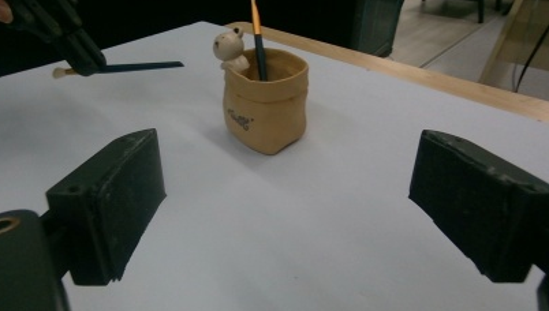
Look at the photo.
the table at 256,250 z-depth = 0.206 m
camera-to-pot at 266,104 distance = 0.248 m
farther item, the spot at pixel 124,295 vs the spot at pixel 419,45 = the spot at pixel 419,45
